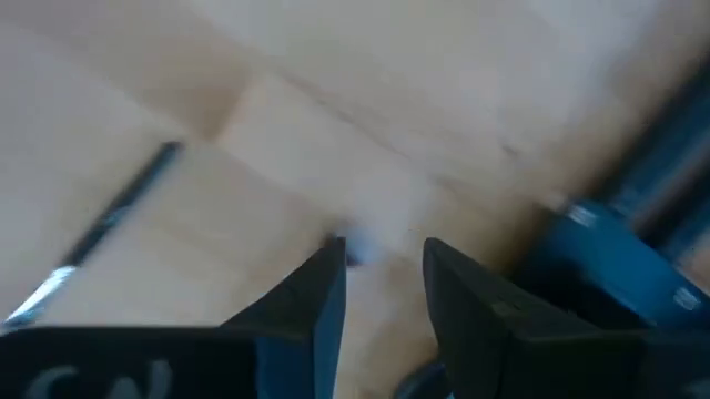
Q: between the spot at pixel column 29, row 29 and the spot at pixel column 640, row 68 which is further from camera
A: spot at pixel column 640, row 68
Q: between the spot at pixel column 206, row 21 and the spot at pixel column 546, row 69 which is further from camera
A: spot at pixel column 546, row 69
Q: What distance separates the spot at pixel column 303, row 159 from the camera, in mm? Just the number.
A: 188
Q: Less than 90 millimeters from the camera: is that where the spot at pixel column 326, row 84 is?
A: no
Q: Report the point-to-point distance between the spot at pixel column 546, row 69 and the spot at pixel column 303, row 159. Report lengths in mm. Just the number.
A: 136
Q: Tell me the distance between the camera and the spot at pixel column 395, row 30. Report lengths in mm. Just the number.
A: 173
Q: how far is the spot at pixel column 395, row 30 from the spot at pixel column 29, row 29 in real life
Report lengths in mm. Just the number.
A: 160
